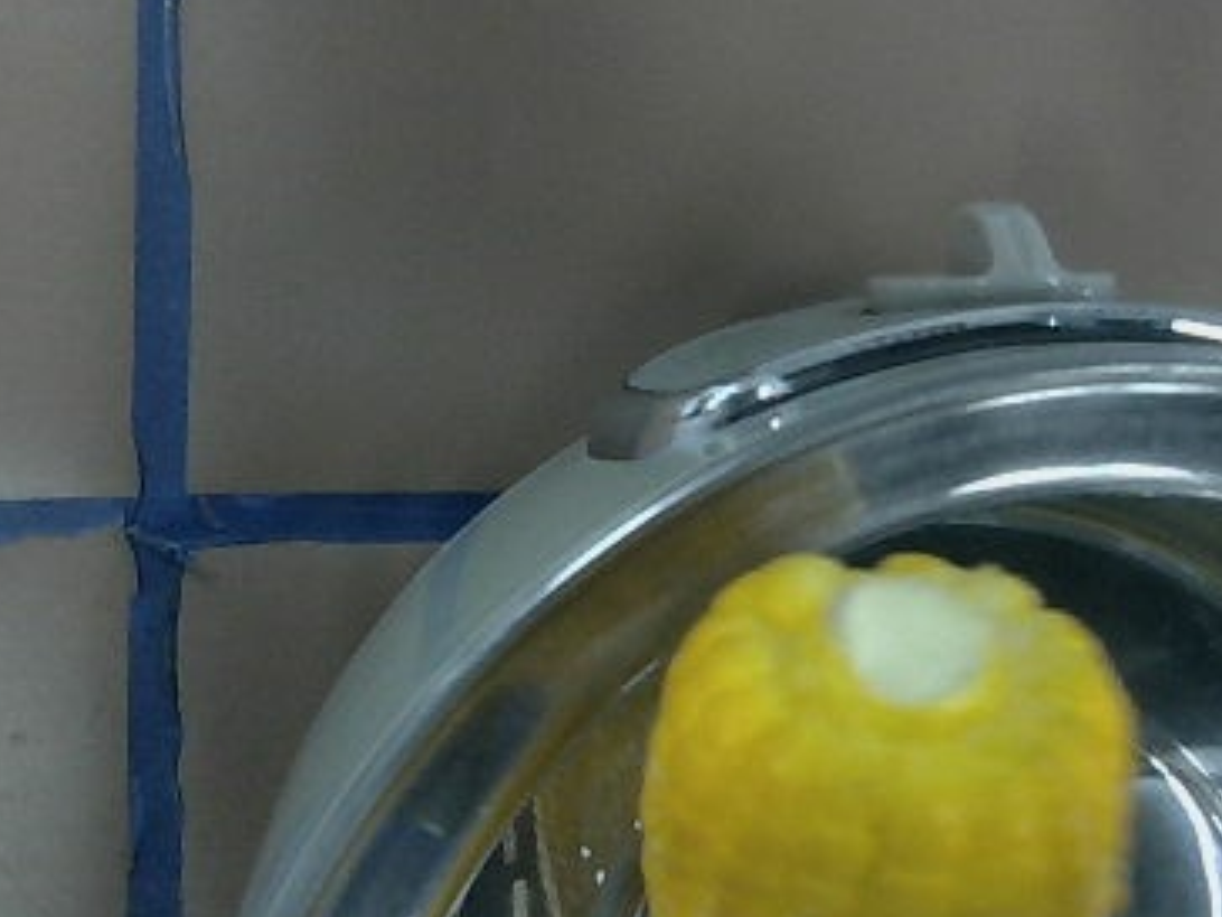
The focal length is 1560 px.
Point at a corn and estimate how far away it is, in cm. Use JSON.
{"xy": [884, 794], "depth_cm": 17.1}
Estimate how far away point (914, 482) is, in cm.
19.8
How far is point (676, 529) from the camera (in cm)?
18.9
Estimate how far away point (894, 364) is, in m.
0.207
